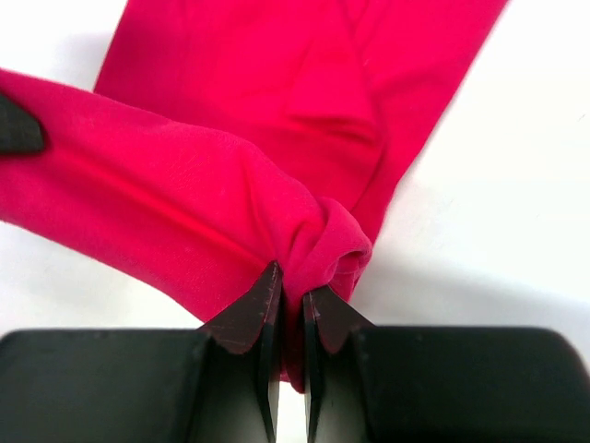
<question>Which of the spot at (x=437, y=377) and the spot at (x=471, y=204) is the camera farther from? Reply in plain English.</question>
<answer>In this photo, of the spot at (x=437, y=377) and the spot at (x=471, y=204), the more distant one is the spot at (x=471, y=204).</answer>
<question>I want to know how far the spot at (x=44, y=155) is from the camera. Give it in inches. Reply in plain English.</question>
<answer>Seen from the camera, the spot at (x=44, y=155) lies at a depth of 5.8 in.</answer>
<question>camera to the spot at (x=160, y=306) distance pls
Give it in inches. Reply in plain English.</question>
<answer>The estimated depth of the spot at (x=160, y=306) from the camera is 10.4 in.</answer>
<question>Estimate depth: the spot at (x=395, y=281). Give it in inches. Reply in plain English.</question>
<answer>The spot at (x=395, y=281) lies at roughly 9.6 in from the camera.</answer>
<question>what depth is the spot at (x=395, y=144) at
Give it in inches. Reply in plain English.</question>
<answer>The z-distance from the camera to the spot at (x=395, y=144) is 9.5 in.</answer>
